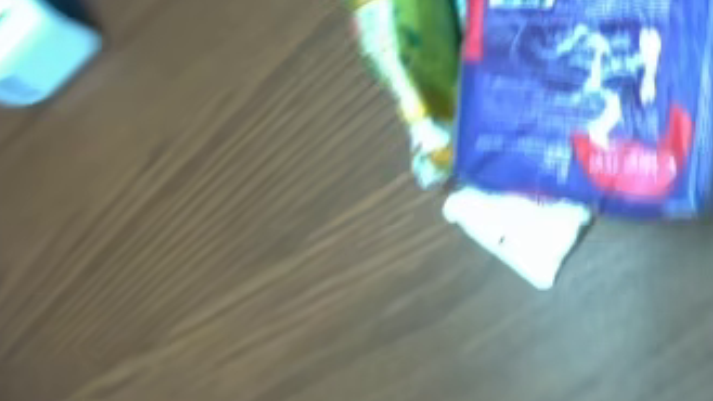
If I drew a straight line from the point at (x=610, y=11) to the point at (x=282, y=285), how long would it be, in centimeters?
I get 28.5 cm.

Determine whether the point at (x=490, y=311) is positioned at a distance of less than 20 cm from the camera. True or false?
false

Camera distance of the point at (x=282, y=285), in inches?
Roughly 19.3 in from the viewpoint.

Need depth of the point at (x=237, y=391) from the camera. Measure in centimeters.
50.3 cm.

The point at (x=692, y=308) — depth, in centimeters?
It's roughly 37.2 cm from the lens.

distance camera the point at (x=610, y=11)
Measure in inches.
Close to 12.0 in.

